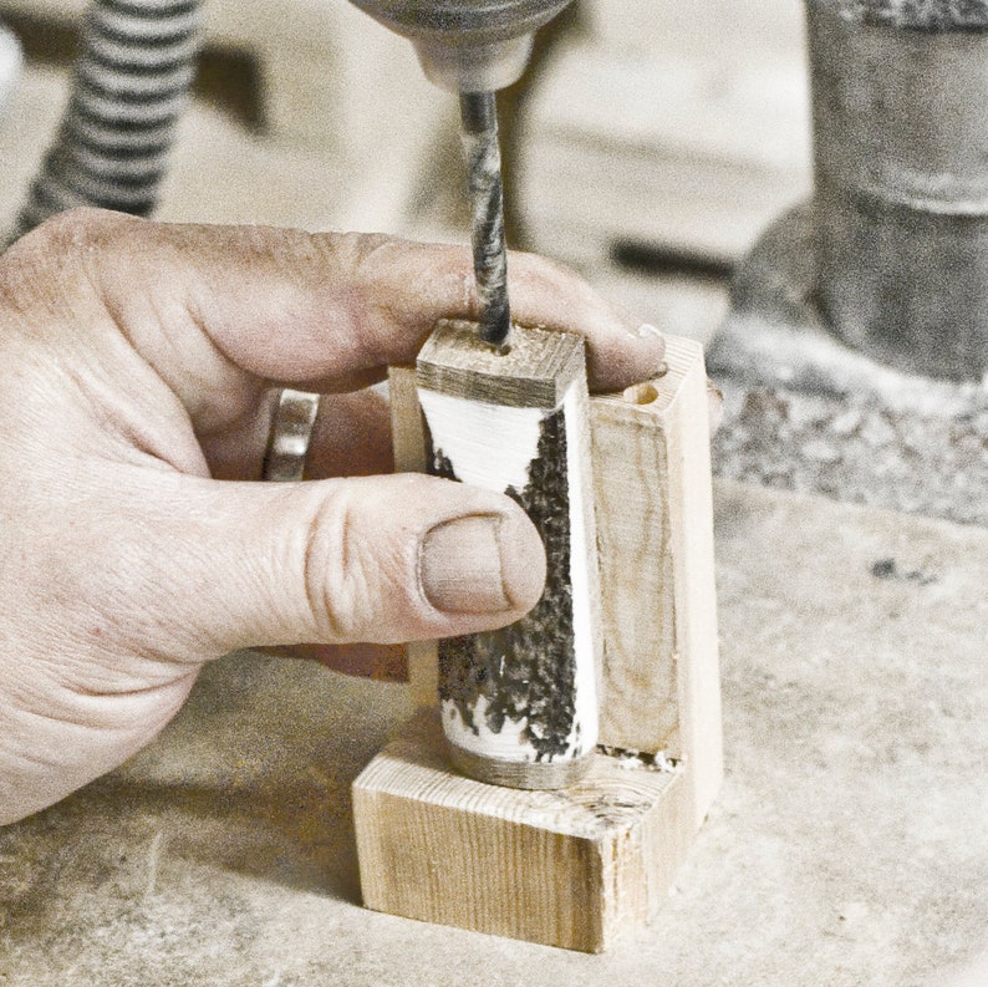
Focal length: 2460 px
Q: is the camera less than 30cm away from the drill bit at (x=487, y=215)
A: No
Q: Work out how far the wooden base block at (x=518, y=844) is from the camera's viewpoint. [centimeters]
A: 41.9
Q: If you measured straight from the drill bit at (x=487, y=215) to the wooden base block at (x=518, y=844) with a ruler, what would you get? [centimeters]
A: 10.9
